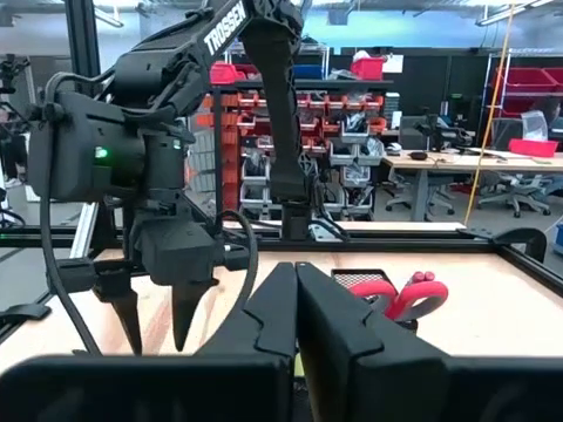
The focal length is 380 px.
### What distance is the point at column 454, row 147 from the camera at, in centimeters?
I'd say 260.4 cm.

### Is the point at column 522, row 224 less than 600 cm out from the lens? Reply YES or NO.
YES

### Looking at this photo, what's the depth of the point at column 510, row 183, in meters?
Maybe 3.786 m.

